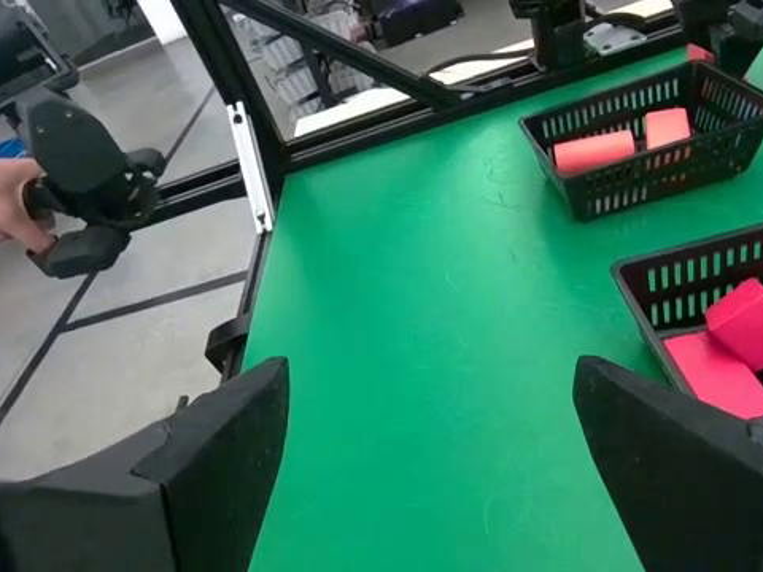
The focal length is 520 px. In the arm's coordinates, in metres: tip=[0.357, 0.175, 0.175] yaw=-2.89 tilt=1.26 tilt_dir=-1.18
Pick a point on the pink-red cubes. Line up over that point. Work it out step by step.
Pink-red cubes: pixel (754, 323)
Spot straight below the gripper: below the picture
Offset right in the picture ≈ 0.122 m
Offset up in the picture ≈ 0.105 m
Picture right, in the arm's axes = (cos(yaw), sin(yaw)) = (cos(-2.89), sin(-2.89)) = (-0.969, -0.249)
Picture up, in the arm's axes = (-sin(yaw), cos(yaw)) = (0.249, -0.969)
Move = offset right × picture right + offset up × picture up = 0.122 × (-0.969, -0.249) + 0.105 × (0.249, -0.969) = (-0.092, -0.132) m
New position = tip + move = (0.357, 0.175) + (-0.092, -0.132) = (0.265, 0.043) m
Distance to move = √((-0.092)² + (-0.132)²) = 0.161 m
Already lined up (within 0.02 m)? 0.161 ≥ 0.02, so no
